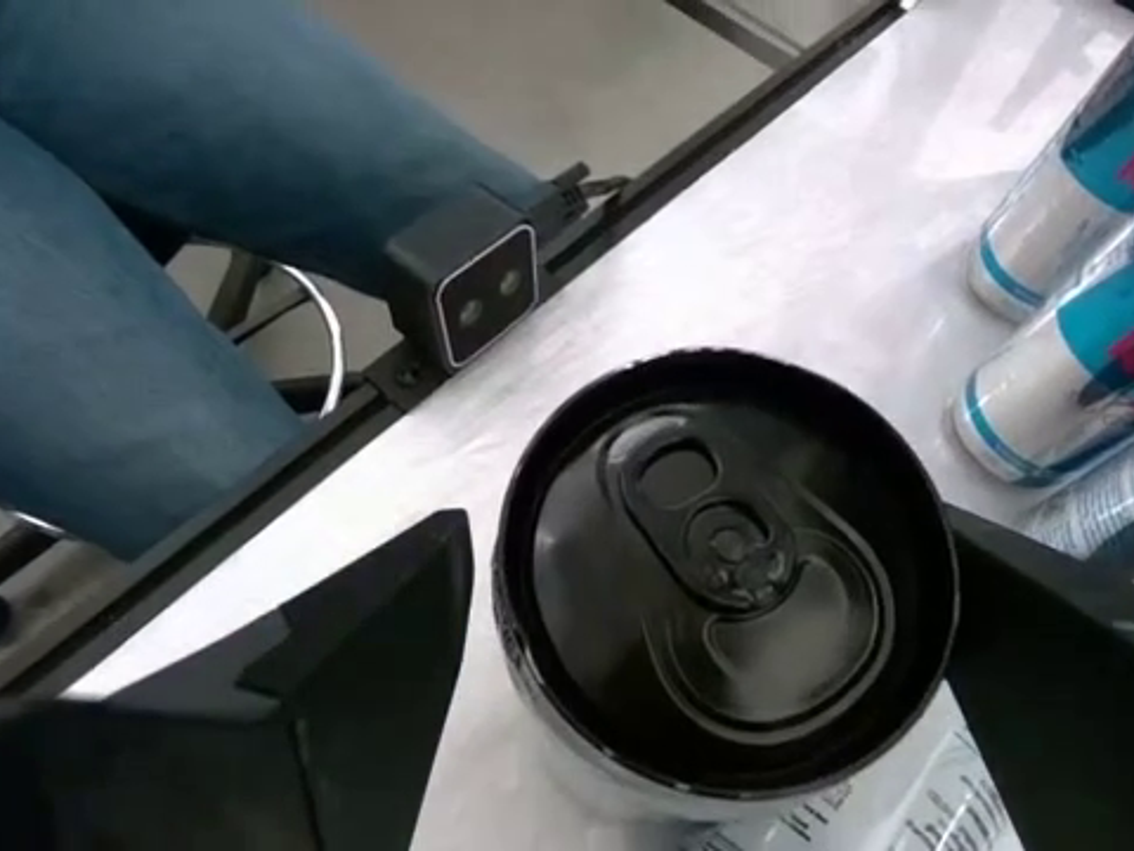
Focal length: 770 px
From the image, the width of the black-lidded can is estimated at 5.5cm.
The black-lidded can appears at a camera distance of 9.0cm.
